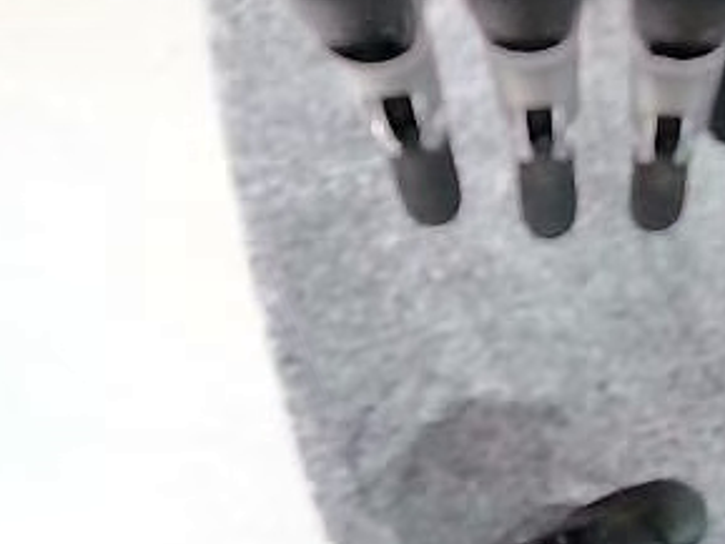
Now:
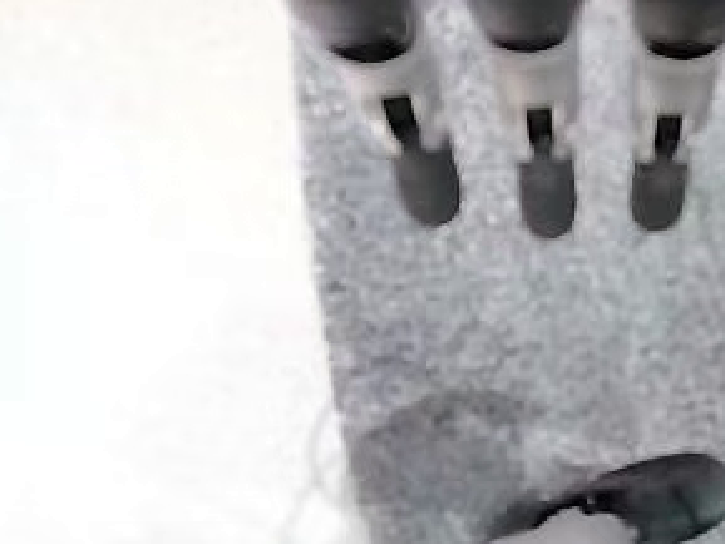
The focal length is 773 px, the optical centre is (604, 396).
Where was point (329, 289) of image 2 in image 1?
[291, 360]
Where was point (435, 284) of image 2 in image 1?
[393, 344]
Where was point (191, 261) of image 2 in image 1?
[156, 349]
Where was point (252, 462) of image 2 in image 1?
[234, 537]
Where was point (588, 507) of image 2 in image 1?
out of view
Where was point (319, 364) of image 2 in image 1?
[289, 434]
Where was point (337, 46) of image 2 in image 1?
on the gripper
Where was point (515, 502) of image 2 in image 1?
out of view
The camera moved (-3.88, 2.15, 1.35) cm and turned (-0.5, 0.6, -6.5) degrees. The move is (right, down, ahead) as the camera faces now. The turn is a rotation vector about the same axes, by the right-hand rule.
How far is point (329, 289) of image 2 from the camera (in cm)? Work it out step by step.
In image 1: (291, 360)
Lens distortion: small
Without the rotation = (291, 360) rotated by (0.5, -0.6, 6.5) degrees = (288, 317)
Parallax in x = 288 − 329 = -41 px
Pixels from centre = 288 − 604 = -316 px
Depth = (focal length × move right − pixels from centre × move ahead) ÷ parallax = (773 × (-3.88) − (-316) × 1.35) ÷ (-41) = (-2999.24 − (-426.6)) ÷ (-41) = -2572.64 ÷ (-41) = 62.7 cm
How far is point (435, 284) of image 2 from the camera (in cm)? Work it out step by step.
In image 1: (393, 344)
Lens distortion: small
Without the rotation = (393, 344) rotated by (0.5, -0.6, 6.5) degrees = (392, 313)
Parallax in x = 392 − 435 = -43 px
Pixels from centre = 392 − 604 = -212 px
Depth = (focal length × move right − pixels from centre × move ahead) ÷ parallax = (773 × (-3.88) − (-212) × 1.35) ÷ (-43) = (-2999.24 − (-286.2)) ÷ (-43) = -2713.04 ÷ (-43) = 63.1 cm
